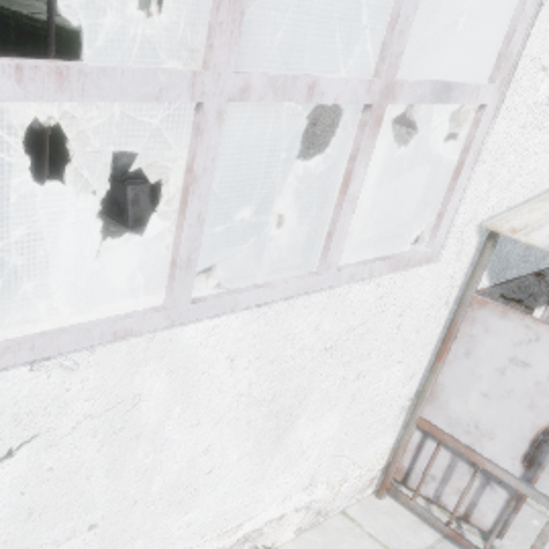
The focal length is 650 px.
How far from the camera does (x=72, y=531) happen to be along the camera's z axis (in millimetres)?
3611

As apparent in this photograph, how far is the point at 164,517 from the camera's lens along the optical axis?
14.0ft

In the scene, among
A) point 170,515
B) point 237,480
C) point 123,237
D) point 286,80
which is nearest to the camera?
point 286,80

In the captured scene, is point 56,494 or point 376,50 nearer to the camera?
point 56,494

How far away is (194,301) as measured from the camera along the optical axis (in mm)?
3670

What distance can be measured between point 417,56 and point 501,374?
20.9 ft

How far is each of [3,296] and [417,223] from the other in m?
6.65

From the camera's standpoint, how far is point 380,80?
158 inches

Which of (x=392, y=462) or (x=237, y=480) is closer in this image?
(x=237, y=480)

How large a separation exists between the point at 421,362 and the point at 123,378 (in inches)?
138

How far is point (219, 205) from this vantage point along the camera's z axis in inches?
567

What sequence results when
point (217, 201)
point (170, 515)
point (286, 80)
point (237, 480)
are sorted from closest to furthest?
point (286, 80) < point (170, 515) < point (237, 480) < point (217, 201)

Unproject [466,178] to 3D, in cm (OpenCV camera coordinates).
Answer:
(135, -65, 529)

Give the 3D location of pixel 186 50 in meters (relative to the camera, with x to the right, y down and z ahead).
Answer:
(-1.70, -3.97, 12.47)

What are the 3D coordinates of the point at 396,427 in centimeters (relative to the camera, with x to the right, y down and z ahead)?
(115, 153, 652)

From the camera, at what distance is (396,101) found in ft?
13.9

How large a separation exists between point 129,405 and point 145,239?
335 inches

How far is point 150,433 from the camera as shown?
3.77 metres

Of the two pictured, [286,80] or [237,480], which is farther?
[237,480]

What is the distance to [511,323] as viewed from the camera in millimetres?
6153

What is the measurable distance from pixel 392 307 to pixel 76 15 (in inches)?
480

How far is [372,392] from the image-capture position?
5754mm

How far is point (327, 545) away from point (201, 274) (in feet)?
19.0
